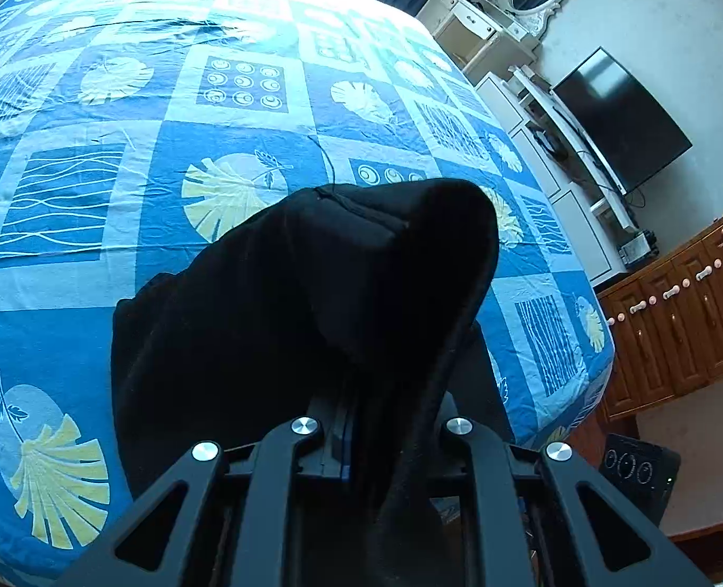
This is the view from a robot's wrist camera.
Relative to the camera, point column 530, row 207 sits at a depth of 649 millimeters.
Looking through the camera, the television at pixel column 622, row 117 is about 1091 millimeters away.
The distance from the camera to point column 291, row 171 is 362 millimeters.
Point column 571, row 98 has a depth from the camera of 1355 millimeters.
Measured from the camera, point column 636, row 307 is 1059 millimeters away.
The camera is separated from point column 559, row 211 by 1379 millimeters.
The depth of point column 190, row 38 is 383 millimeters.
